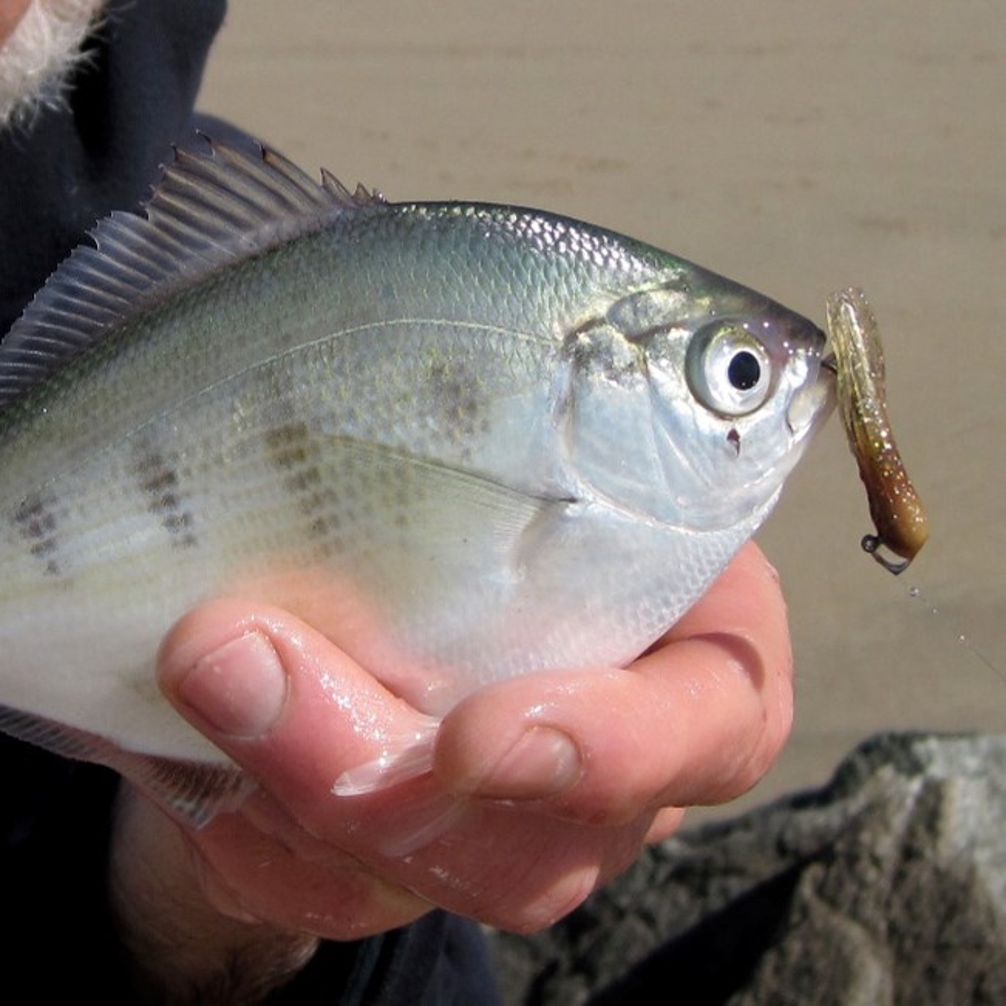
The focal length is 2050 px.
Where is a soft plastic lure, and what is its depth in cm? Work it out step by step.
Pixel: (873, 433)
Edge pixels: (842, 291), (904, 569)
Apparent span = sqrt((904 - 842)**2 + (569 - 291)**2) = 285 px
True span ~ 4.7 cm
Distance = focal length * true span / apparent span = 2050 * 4.7 / 285 = 33.8 cm
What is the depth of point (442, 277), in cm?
32.9
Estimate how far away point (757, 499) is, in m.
0.331
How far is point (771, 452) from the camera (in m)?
0.331
